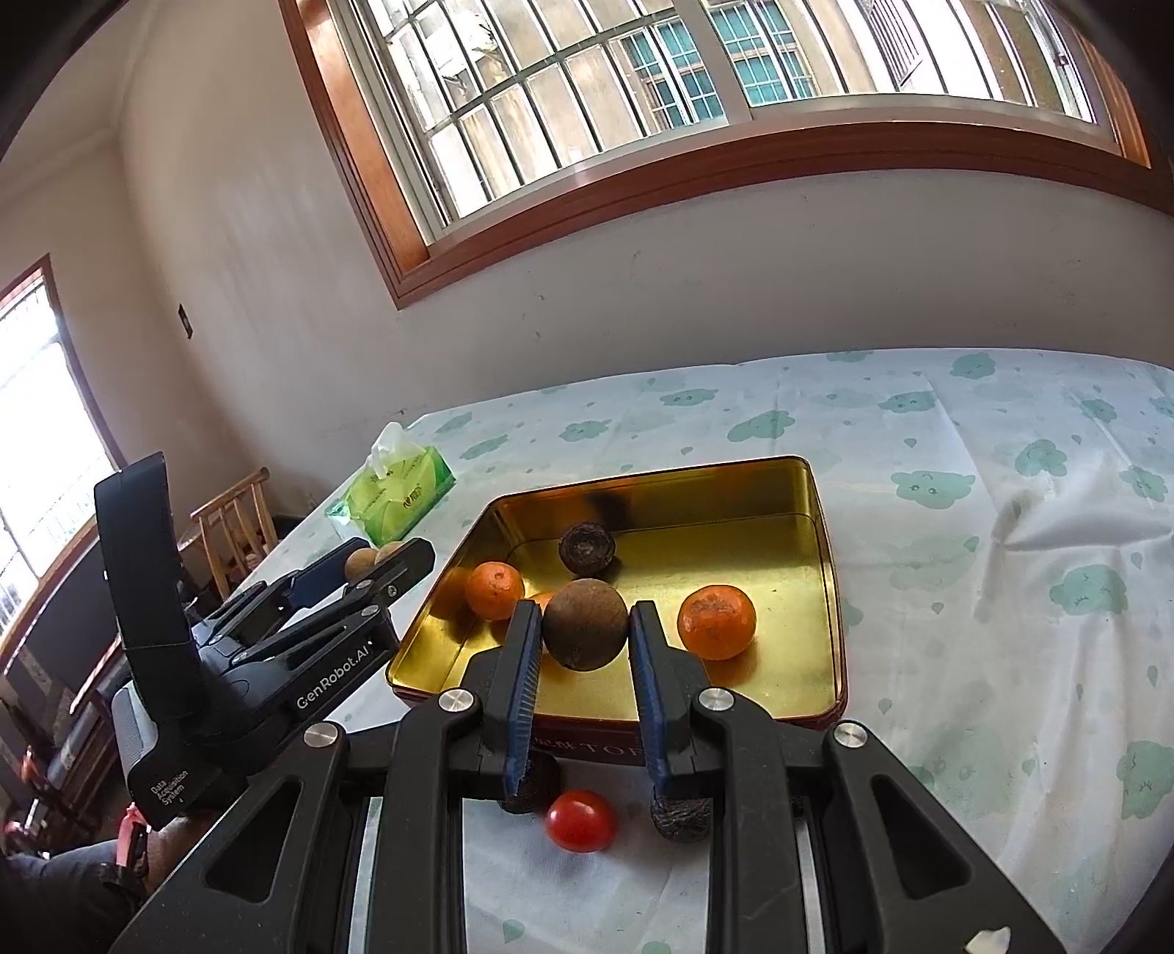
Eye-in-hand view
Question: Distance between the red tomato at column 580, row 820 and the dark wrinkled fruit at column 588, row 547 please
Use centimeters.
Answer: About 18.4 cm.

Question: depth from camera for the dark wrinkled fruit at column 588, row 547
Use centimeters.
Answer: About 30.9 cm.

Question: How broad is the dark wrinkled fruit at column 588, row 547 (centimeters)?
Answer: About 3.9 cm.

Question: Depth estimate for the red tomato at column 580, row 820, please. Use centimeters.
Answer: About 15.5 cm.

